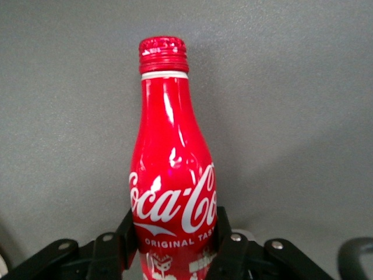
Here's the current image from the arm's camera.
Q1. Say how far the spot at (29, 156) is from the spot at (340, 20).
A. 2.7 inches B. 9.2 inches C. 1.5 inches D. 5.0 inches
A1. B

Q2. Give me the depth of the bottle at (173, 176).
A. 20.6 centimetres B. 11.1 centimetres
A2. B

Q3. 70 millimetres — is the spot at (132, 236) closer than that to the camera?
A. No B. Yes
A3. A

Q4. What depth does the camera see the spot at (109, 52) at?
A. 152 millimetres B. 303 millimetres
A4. A

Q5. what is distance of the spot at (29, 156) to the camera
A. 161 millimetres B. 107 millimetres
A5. A

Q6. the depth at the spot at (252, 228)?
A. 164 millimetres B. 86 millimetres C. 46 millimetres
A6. A

